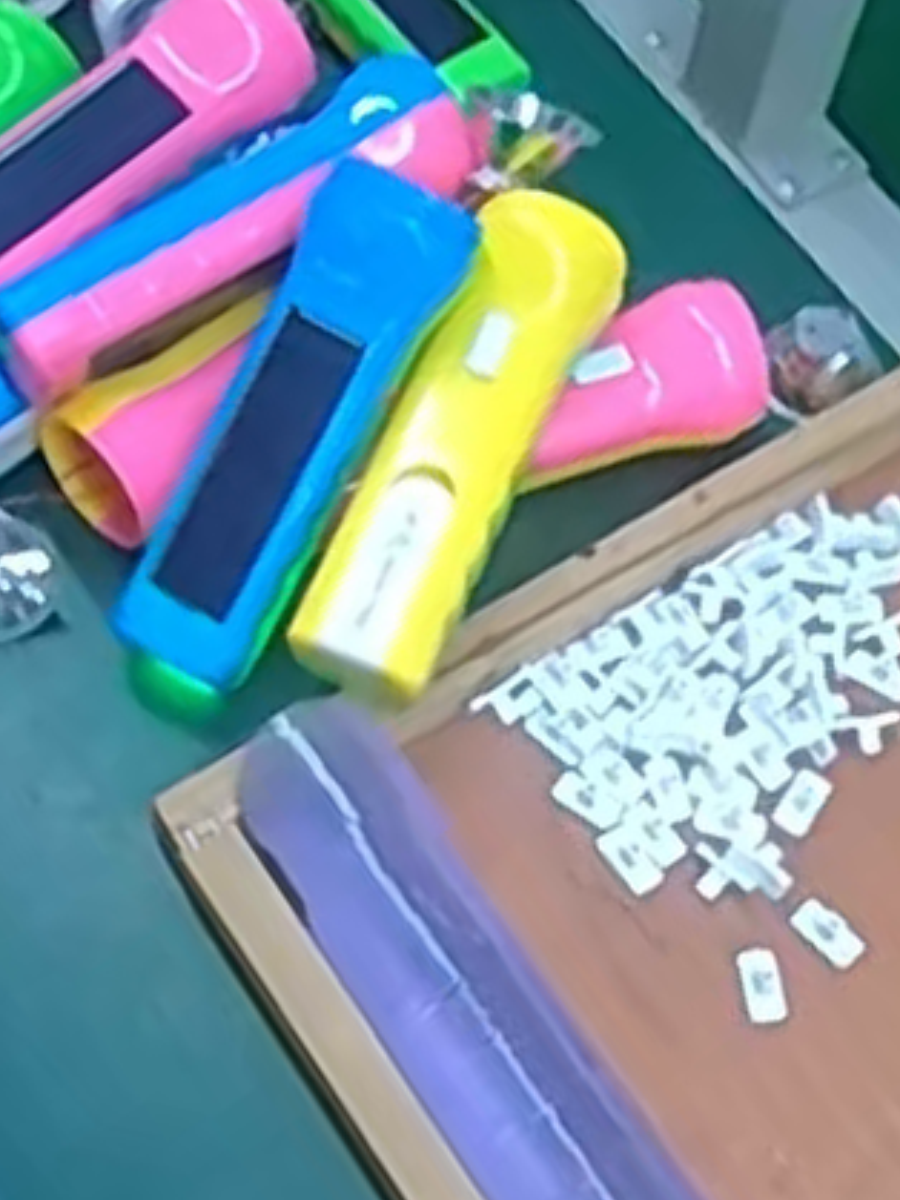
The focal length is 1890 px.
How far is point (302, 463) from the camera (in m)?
0.536
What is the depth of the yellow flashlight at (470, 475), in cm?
55.4
